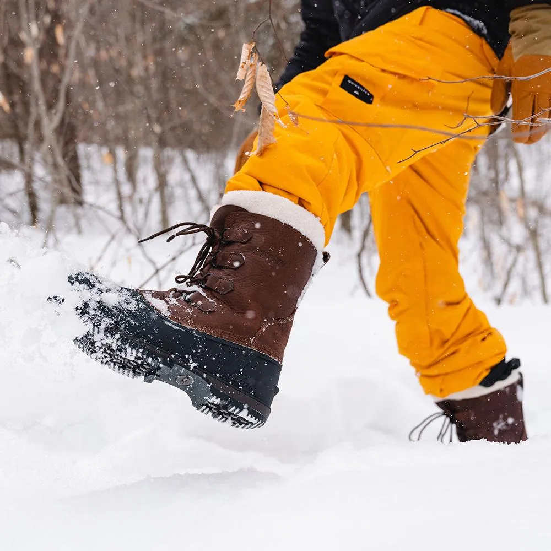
the white fleece boot cuff at pixel x=280, y=212 longest visible dimension (m): 0.138
the black rubber sole at pixel x=174, y=353 major axis length (m): 0.303
the white fleece boot cuff at pixel x=280, y=212 depth from viewpoint (m): 1.076
the black rubber sole at pixel x=174, y=353 range from camera (m): 1.030
